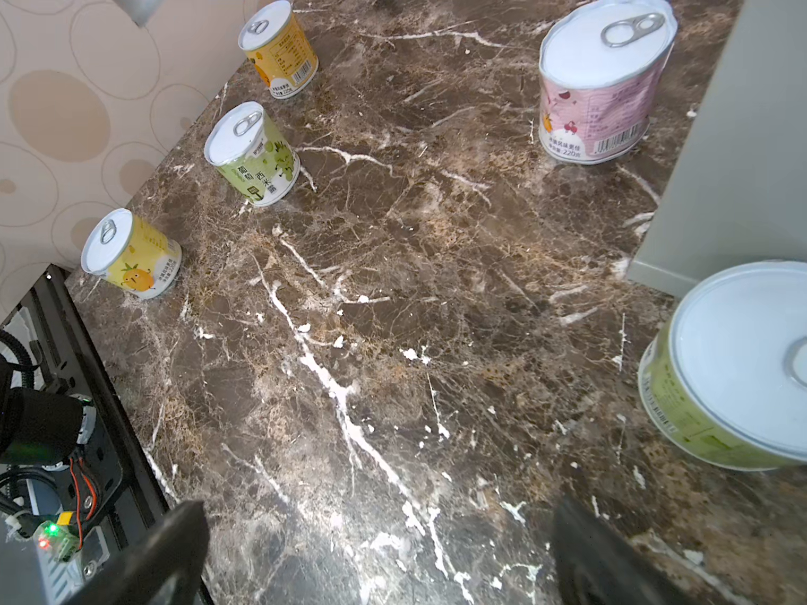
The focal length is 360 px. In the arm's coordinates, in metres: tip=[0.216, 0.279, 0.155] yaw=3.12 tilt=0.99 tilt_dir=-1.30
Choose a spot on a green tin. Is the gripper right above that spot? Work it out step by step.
Green tin: at (772, 363)
Spot straight below the gripper: (468, 508)
Offset right in the image ≈ 0.134 m
Offset up in the image ≈ 0.049 m
Image right, in the arm's axes = (cos(yaw), sin(yaw)) = (cos(3.12), sin(3.12)) = (-1.000, 0.022)
Image up, in the arm's axes = (-sin(yaw), cos(yaw)) = (-0.022, -1.000)
Move = offset right × image right + offset up × image up = 0.134 × (-1.000, 0.022) + 0.049 × (-0.022, -1.000) = (-0.135, -0.046) m
Target = tip + move = (0.216, 0.279) + (-0.135, -0.046) = (0.081, 0.233) m
Distance to move = √((-0.135)² + (-0.046)²) = 0.143 m
Lined up (within 0.02 m)? 0.143 ≥ 0.02, so no
